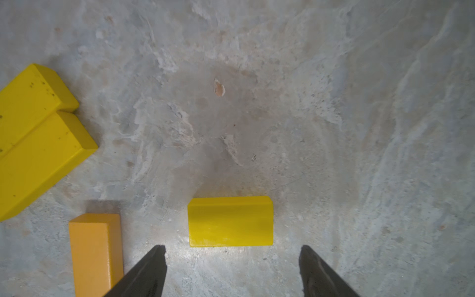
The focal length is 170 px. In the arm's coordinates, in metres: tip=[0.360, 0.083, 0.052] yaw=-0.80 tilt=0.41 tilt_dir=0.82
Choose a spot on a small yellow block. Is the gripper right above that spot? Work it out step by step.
Small yellow block: at (230, 220)
Going straight down, the gripper lands at: (231, 234)
Gap right in the picture: about -0.001 m
Gap up in the picture: about 0.009 m
Picture right, in the arm's axes = (cos(yaw), sin(yaw)) = (cos(-0.80), sin(-0.80)) = (0.697, -0.717)
Picture up, in the arm's axes = (-sin(yaw), cos(yaw)) = (0.717, 0.697)
Move = gap right * picture right + gap up * picture up = -0.001 * (0.697, -0.717) + 0.009 * (0.717, 0.697) = (0.006, 0.007) m
New position = tip + move = (0.360, 0.083) + (0.006, 0.007) = (0.366, 0.090) m
Distance to move = sqrt(0.006^2 + 0.007^2) = 0.009 m
Lined up (within 0.02 m)? 0.009 < 0.02, so yes
